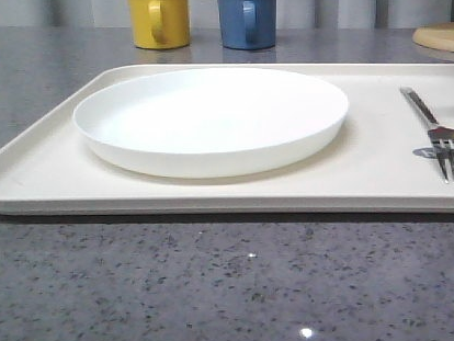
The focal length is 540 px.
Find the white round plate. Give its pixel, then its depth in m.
(142, 114), 0.413 m
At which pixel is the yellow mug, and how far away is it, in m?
(159, 12), 0.606 m
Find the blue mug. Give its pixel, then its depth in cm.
(248, 12), 60.0 cm
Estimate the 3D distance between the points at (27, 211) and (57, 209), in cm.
1.4
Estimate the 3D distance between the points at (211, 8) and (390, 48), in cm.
26.9
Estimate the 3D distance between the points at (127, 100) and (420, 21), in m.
0.491
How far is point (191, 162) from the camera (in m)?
0.291
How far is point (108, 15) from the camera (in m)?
0.765
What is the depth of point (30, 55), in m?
0.788
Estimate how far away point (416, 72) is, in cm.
50.1
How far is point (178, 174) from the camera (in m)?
0.298
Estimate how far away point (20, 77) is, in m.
0.797
